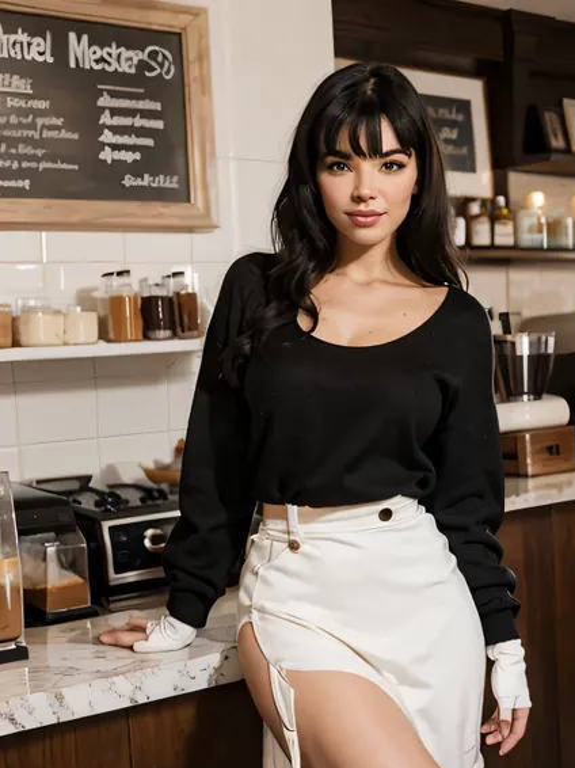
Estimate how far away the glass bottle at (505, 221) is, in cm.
395.1
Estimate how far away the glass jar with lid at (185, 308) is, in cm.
263.5
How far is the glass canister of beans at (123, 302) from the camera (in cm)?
254.5
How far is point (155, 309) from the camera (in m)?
2.582
